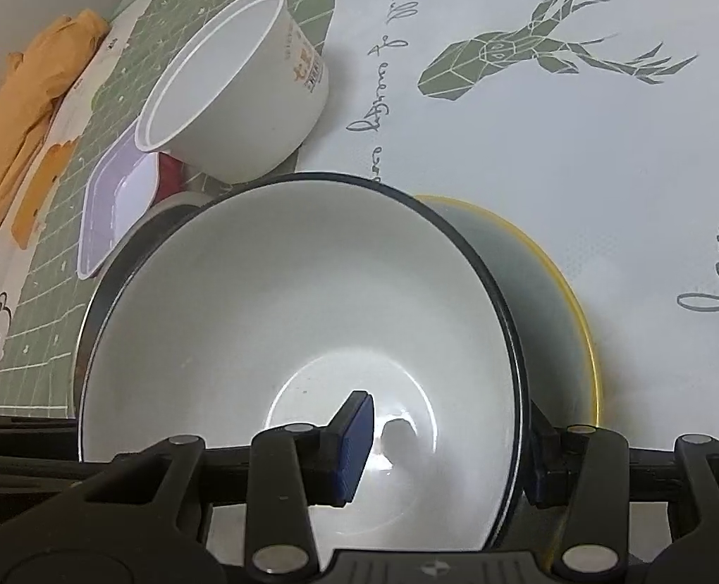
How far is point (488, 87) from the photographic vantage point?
0.901ft

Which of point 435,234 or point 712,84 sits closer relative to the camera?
point 435,234

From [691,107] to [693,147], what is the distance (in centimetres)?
2.5

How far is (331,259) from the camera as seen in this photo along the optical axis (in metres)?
0.16

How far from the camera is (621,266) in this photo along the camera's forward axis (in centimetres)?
19.3

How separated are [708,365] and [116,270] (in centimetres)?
34.6

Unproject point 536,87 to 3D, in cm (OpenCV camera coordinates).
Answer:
(9.2, -10.9, 25.5)

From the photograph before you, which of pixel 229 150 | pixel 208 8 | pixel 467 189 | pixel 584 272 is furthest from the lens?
pixel 208 8

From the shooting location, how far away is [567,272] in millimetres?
207

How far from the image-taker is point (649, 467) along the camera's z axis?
8.3cm

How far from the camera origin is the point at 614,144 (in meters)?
0.21

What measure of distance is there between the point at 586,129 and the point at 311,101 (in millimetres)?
186

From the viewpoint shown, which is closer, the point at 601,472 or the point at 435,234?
the point at 601,472

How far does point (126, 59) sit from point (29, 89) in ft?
1.35

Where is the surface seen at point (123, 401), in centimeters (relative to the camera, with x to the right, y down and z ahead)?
(-7.7, 3.5, 15.6)

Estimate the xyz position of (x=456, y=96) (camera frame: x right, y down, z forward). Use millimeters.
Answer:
(54, -113, 287)

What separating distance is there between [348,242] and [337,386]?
0.05m

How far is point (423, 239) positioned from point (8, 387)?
2.052 feet

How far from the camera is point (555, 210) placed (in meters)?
0.22

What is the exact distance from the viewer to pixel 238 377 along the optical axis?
178 mm

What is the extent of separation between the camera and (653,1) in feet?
0.76

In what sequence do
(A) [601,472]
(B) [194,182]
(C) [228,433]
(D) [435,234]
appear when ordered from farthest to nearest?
(B) [194,182], (C) [228,433], (D) [435,234], (A) [601,472]

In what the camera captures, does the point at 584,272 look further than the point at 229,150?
No
